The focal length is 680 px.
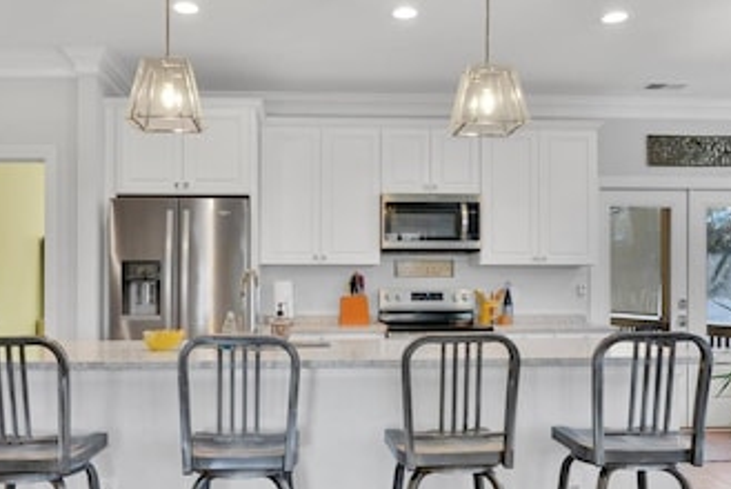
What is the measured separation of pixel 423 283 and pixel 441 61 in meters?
1.67

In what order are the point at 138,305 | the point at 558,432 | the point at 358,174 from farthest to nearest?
the point at 358,174, the point at 138,305, the point at 558,432

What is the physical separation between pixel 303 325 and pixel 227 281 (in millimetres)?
944

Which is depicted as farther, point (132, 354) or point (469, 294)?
point (469, 294)

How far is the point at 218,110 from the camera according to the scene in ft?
15.5

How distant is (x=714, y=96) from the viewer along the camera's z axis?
5706mm

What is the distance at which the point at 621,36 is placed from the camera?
14.3 ft

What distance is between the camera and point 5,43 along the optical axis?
166 inches

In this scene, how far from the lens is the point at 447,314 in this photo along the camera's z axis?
522cm

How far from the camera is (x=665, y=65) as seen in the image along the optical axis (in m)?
4.95

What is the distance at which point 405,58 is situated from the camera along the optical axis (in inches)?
183

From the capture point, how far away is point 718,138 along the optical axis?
582 cm

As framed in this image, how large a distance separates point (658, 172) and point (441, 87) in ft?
6.37

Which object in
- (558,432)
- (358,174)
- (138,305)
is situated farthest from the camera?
(358,174)

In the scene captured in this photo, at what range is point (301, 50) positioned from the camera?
4474 mm

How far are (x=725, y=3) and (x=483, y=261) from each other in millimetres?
2154

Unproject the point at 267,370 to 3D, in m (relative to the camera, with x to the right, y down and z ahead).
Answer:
(-0.39, 0.50, 2.62)

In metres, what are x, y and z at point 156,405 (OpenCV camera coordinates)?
(-0.84, 0.64, 2.61)

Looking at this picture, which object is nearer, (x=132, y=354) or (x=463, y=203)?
(x=132, y=354)

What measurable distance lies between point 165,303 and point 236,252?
564 mm

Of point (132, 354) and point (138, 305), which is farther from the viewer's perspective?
point (138, 305)

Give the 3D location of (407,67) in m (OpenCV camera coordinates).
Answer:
(0.27, -1.19, 4.83)

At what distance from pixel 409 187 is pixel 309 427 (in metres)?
2.77
